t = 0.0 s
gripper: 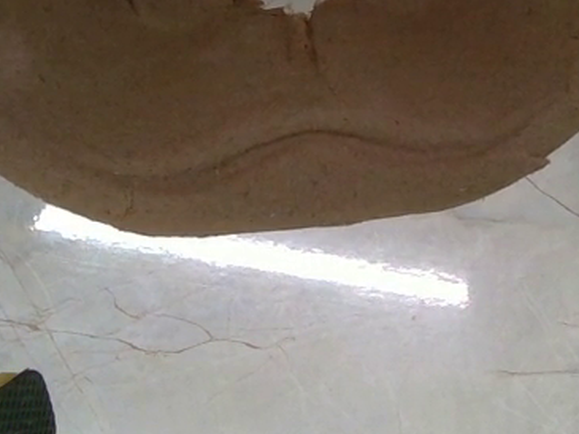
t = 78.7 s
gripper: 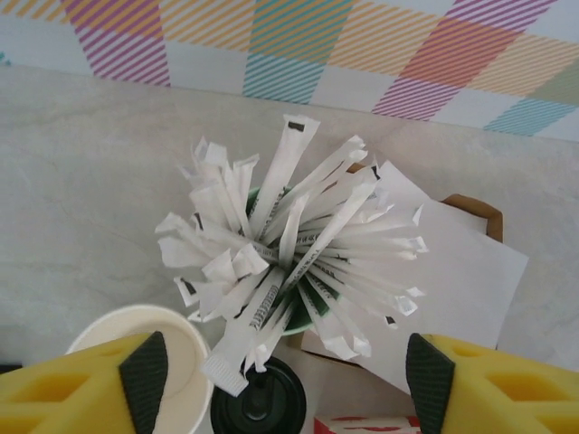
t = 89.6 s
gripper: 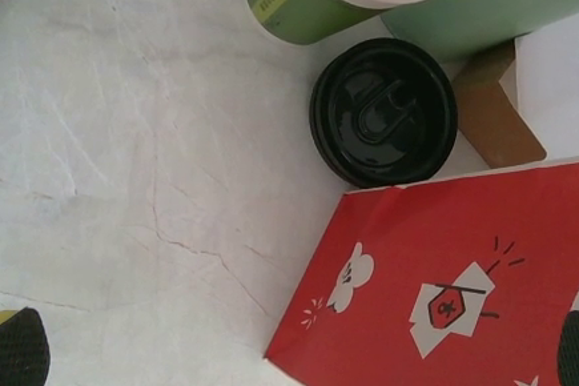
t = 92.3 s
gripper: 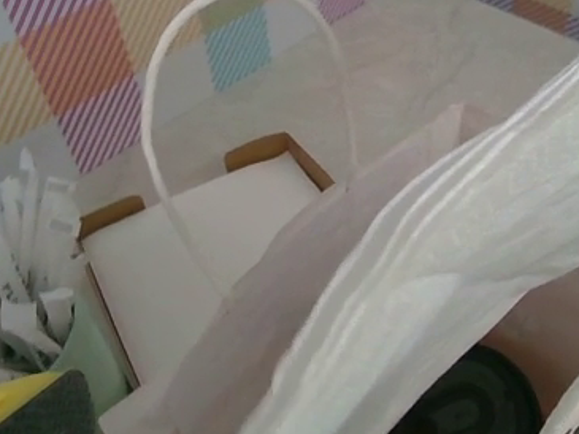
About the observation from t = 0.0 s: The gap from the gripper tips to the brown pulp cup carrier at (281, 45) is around 5.9 cm.
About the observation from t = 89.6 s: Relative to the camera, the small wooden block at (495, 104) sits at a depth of 32.6 cm.
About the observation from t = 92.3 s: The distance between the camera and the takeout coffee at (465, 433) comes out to 33.1 cm.
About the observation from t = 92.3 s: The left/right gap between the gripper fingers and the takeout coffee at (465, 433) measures 6.0 cm to the right.
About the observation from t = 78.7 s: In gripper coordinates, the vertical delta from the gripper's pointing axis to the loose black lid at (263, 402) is 24.0 cm down.
